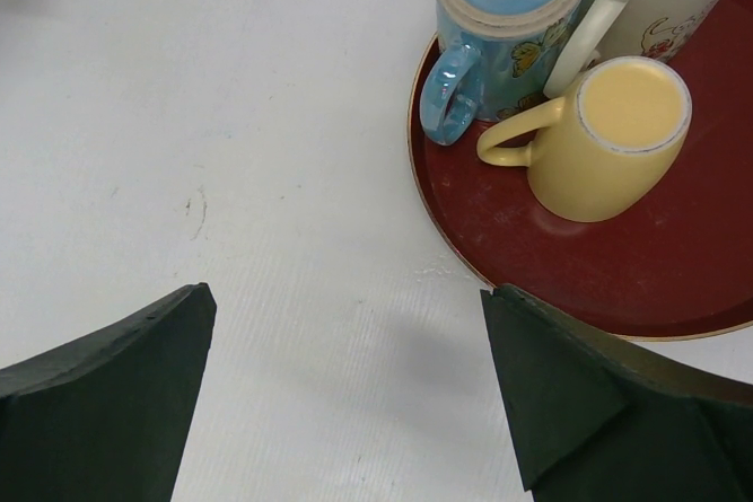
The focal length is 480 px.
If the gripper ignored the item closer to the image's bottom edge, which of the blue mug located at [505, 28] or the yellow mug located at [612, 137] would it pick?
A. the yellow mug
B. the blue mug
B

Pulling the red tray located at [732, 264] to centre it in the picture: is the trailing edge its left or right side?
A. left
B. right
B

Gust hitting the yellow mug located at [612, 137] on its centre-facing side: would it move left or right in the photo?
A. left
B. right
B

